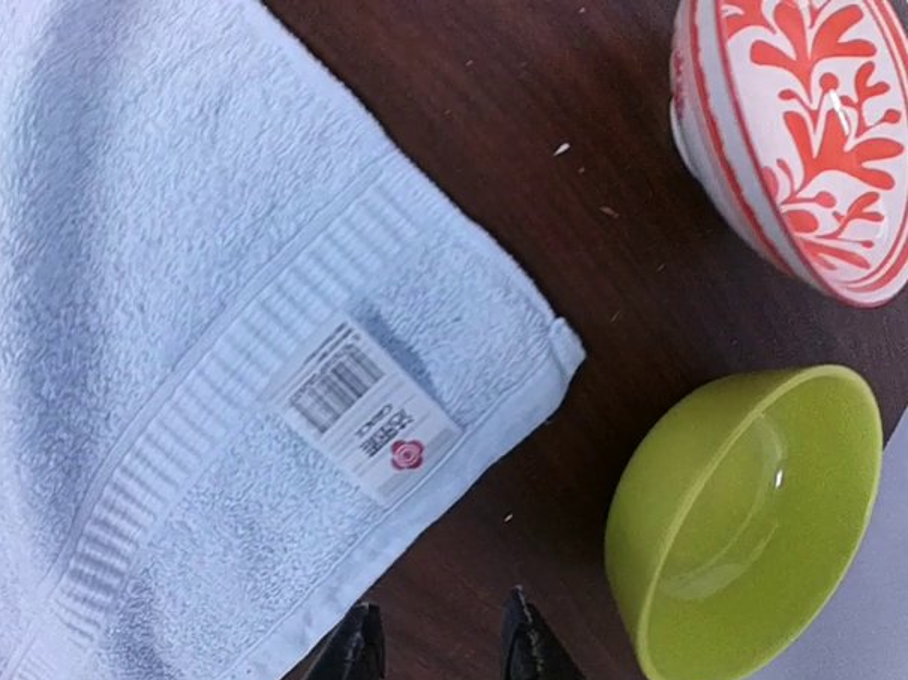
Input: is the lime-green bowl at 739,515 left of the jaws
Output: No.
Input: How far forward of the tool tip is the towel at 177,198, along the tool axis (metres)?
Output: 0.057 metres.
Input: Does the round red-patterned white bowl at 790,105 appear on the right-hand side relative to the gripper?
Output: Yes.
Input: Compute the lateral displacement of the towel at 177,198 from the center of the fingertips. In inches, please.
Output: Left by 2.6 inches.
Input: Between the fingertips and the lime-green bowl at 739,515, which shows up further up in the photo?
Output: The lime-green bowl at 739,515.
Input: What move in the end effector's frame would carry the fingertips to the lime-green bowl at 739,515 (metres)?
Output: Right by 0.115 metres; down by 0.036 metres; forward by 0.065 metres.
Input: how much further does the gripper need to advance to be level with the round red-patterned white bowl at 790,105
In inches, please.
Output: 3.8 inches.
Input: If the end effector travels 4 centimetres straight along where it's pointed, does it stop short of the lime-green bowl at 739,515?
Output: Yes.
